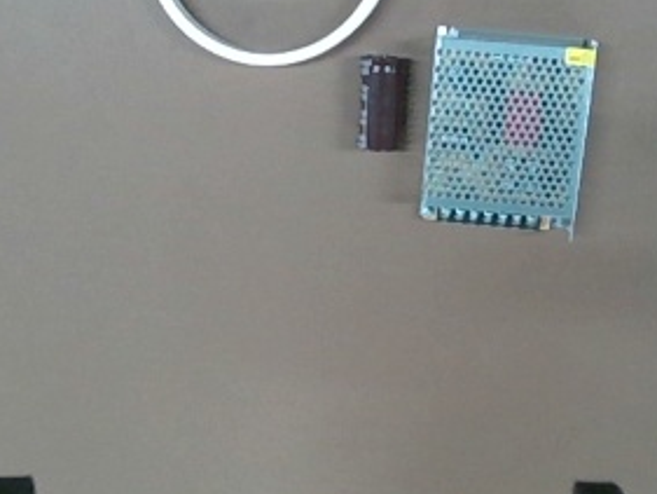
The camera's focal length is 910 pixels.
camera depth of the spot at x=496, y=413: 26.0 in
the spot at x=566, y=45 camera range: 21.8 in
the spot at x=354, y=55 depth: 23.7 in
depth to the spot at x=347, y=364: 26.0 in
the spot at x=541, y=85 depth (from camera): 22.1 in
